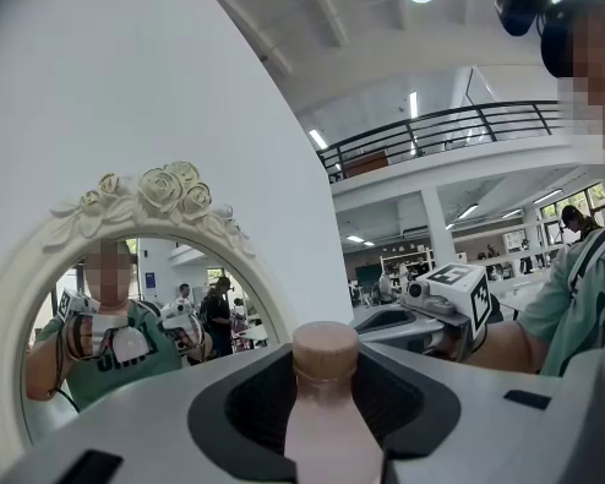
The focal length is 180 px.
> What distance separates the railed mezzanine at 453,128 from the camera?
2371 millimetres.
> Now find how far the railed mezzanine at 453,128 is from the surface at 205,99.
3920 millimetres.
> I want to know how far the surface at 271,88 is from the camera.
661 millimetres.
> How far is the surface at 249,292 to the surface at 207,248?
129 millimetres.
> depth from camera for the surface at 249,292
373 millimetres.
